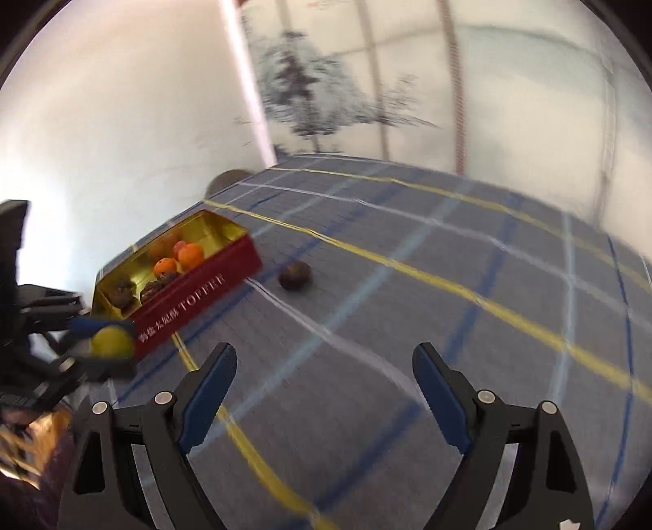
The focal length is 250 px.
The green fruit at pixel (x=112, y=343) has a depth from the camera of 4.6 inches.
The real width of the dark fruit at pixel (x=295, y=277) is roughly 1.3 inches.
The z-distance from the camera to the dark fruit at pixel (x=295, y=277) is 9.8 inches.
